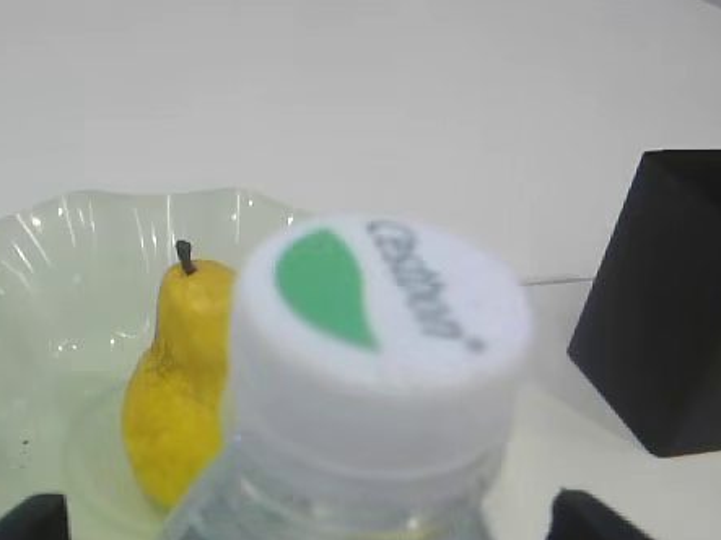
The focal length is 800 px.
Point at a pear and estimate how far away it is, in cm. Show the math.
Position in the image: (171, 404)
Opposite edges: (164, 508), (188, 242)
Size in pixels = sqrt((188 - 164)**2 + (508 - 242)**2) = 267 px
Physical size ~ 9.1 cm
Depth = focal length * physical size / size in pixels = 800 * 9.1 / 267 = 27.3 cm
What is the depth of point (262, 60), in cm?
67.7
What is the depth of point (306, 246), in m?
0.087
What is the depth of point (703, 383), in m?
0.307
